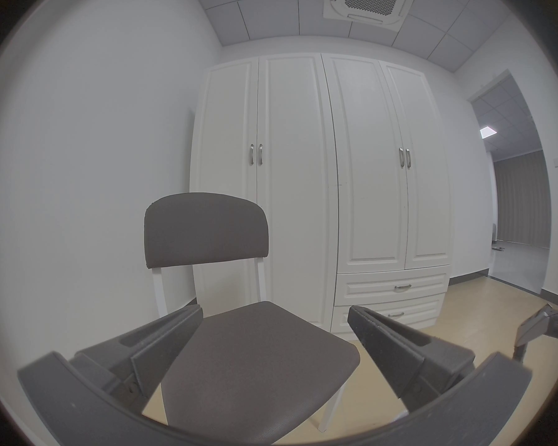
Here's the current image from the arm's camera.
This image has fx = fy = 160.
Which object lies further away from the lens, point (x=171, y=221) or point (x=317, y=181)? Point (x=317, y=181)
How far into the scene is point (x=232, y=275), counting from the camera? 32.1 inches
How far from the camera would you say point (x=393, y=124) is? 27.8 inches
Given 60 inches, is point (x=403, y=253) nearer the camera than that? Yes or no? Yes
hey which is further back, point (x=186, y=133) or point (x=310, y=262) Point (x=186, y=133)
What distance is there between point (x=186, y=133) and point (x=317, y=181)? 41.2 inches
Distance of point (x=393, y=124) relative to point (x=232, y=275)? 48.4 inches
